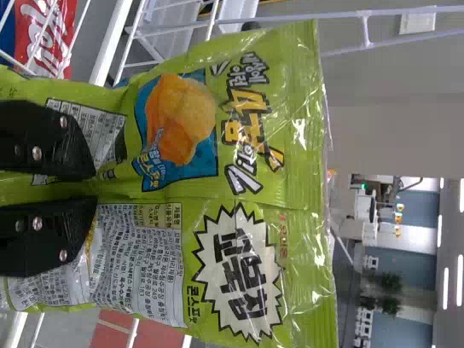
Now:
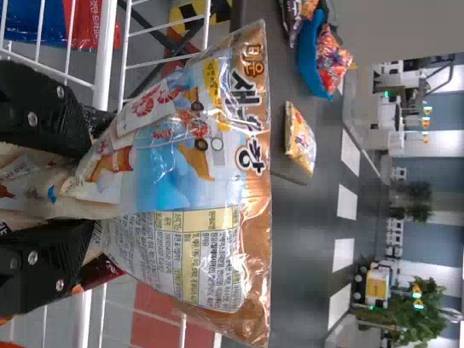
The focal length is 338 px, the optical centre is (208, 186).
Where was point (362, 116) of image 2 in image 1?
[338, 205]
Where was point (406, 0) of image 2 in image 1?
[383, 129]
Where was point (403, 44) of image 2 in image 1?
[380, 164]
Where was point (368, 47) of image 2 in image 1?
[348, 160]
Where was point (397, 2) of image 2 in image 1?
[376, 130]
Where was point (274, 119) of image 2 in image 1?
hidden
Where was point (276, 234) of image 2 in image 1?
hidden
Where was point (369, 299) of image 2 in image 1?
out of view
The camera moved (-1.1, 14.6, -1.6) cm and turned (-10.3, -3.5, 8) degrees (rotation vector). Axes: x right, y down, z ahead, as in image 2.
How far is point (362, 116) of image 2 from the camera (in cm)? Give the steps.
Same point in image 1: (338, 205)
Lens distortion: small
Corrected for the turn = (338, 205) rotated by (10.3, 3.5, -8) degrees = (361, 123)
Parallax in y = 123 - 116 = 7 px, too small to triangulate
Estimated depth ≈ 554.9 cm
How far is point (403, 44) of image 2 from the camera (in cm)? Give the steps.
Same point in image 1: (380, 164)
Lens distortion: small
Corrected for the turn = (380, 164) rotated by (10.3, 3.5, -8) degrees = (404, 73)
Parallax in y = 73 - 44 = 29 px
Pixels from centre = 73 - 186 = -113 px
Depth = (focal length * move down - pixels from centre * move ahead) / parallax = (338 * 14.6 - (-113) * (-1.6)) / 29 = (4934.8 - 180.8) / 29 = 4754 / 29 = 163.9 cm
